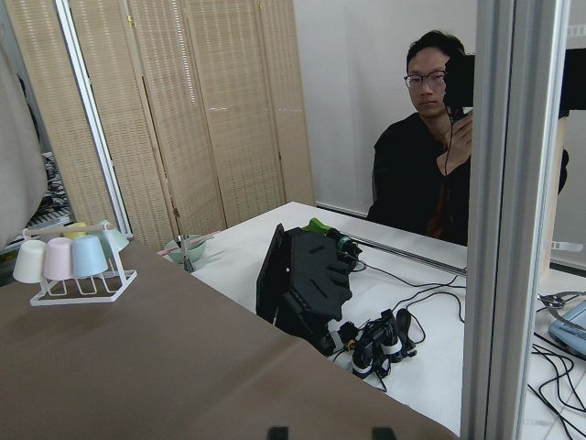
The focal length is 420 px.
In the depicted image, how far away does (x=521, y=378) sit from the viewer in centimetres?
44.0

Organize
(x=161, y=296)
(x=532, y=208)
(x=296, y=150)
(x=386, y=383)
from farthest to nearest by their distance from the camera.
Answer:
1. (x=296, y=150)
2. (x=161, y=296)
3. (x=386, y=383)
4. (x=532, y=208)

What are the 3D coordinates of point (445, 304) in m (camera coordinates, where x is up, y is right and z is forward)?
(-0.207, 0.363, 1.016)

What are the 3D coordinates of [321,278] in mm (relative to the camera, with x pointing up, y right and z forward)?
(-133, 62, 948)

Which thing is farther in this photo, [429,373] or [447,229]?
[447,229]

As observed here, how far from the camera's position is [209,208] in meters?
2.154

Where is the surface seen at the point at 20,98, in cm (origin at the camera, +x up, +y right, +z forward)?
(46.8, -106.5, 164.3)

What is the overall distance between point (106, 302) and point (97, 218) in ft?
2.915

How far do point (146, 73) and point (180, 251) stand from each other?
2.645ft

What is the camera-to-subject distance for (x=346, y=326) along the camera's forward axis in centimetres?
91.1

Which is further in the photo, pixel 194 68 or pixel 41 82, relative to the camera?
pixel 194 68

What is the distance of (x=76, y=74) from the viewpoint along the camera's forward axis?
1165 mm

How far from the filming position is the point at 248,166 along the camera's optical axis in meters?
2.310

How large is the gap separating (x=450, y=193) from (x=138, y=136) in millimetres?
1218

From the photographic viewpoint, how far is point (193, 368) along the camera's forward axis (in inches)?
30.06

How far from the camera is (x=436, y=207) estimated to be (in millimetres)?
1407

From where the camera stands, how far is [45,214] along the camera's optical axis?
1.842 m

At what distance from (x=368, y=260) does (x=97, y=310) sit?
0.735 m

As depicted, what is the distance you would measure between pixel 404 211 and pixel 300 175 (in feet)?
4.048

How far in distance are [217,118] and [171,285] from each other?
126.7 centimetres

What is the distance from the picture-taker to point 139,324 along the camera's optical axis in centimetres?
91.5

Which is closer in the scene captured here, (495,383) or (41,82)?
(495,383)

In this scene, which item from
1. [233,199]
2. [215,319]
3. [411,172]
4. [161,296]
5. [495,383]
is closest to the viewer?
[495,383]
